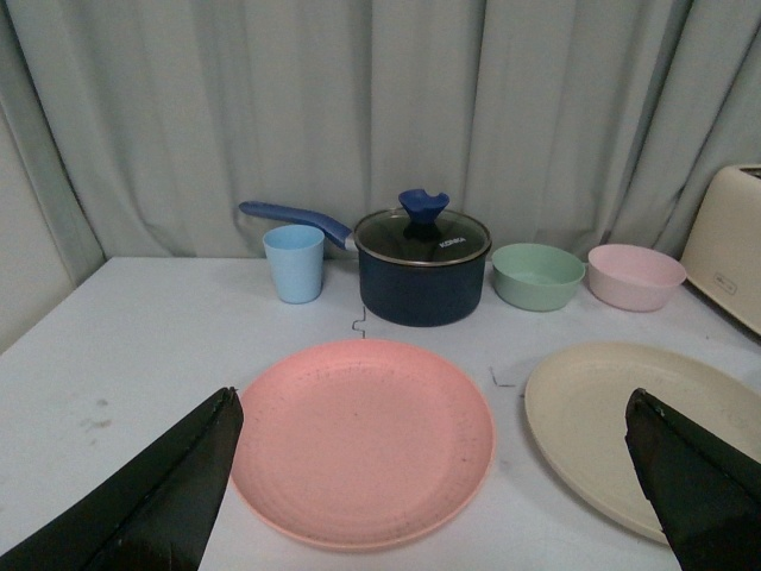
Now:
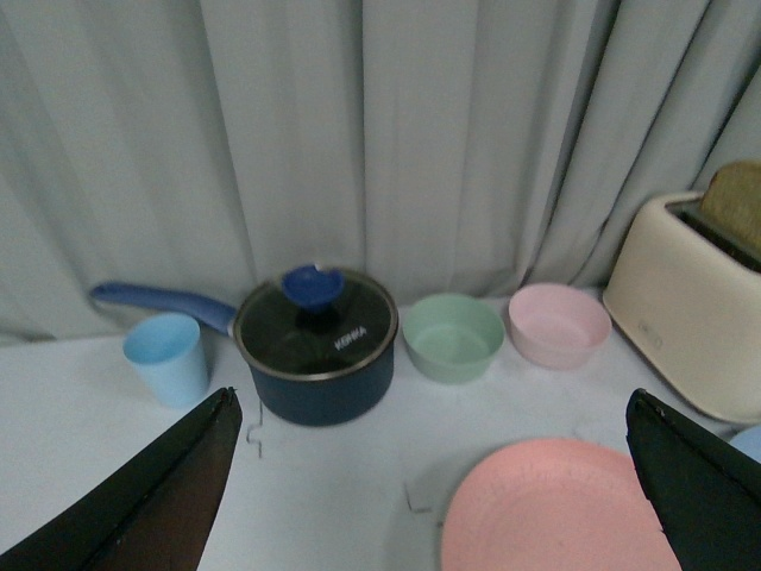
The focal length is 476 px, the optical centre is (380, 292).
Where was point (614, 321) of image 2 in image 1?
[688, 280]
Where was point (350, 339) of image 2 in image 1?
[452, 242]
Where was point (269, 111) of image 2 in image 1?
[407, 56]
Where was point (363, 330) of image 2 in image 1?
[463, 239]
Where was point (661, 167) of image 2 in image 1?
[738, 133]
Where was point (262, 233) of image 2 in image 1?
[382, 166]
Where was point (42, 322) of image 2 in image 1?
[192, 234]
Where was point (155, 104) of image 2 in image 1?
[323, 45]
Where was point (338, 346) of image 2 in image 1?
[442, 245]
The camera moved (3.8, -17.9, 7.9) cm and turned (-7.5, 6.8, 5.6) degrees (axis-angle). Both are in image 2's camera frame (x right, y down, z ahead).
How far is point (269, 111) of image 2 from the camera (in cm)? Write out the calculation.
Match in image 1: (407, 56)
Lens distortion: small
Corrected for the turn = (407, 56) rotated by (7.5, -6.8, -5.6) degrees = (322, -27)
Disparity in y = -27 − 111 = -138 px
Pixels from centre = -27 − 292 = -319 px
Depth = (focal length × move down − pixels from centre × move ahead) / disparity = (476 × (-17.9) − (-319) × 7.9) / (-138) = (-8520.4 − (-2520.1)) / (-138) = -6000.3 / (-138) = 43.5 cm
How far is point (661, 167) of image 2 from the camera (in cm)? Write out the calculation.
Match in image 1: (738, 133)
Lens distortion: small
Corrected for the turn = (738, 133) rotated by (7.5, -6.8, -5.6) degrees = (654, 44)
Disparity in y = 44 − 167 = -123 px
Pixels from centre = 44 − 292 = -248 px
Depth = (focal length × move down − pixels from centre × move ahead) / disparity = (476 × (-17.9) − (-248) × 7.9) / (-123) = (-8520.4 − (-1959.2)) / (-123) = -6561.2 / (-123) = 53.3 cm
